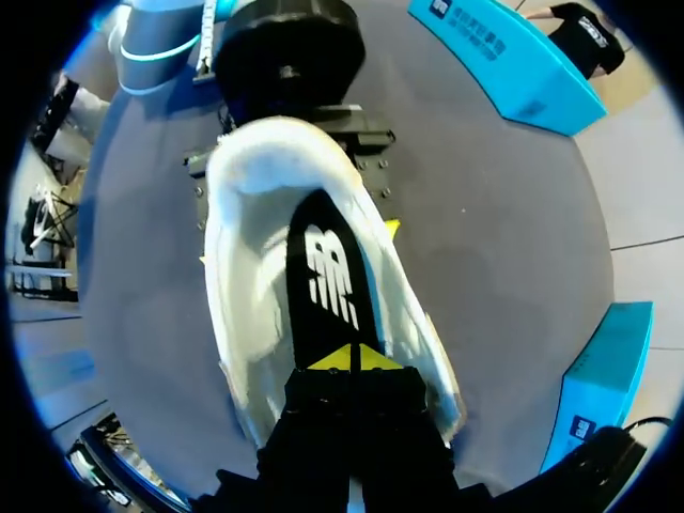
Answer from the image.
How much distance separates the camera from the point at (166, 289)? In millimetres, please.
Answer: Maybe 144 millimetres.
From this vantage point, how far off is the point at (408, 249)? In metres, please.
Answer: I'd estimate 0.180 metres.
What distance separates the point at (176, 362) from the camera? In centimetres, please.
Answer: Close to 13.8 centimetres.
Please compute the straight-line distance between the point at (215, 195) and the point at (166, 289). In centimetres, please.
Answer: Just about 15.4 centimetres.
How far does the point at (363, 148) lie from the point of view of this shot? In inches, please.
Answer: Depth: 4.9 inches.
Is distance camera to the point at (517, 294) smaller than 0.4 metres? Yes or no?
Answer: yes
